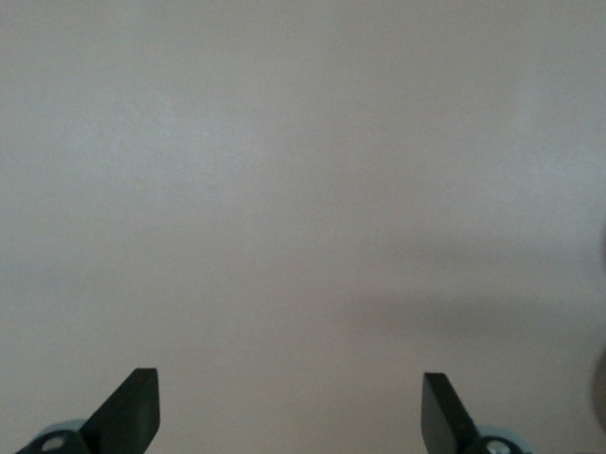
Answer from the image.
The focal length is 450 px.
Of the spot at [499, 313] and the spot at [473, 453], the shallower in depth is the spot at [473, 453].
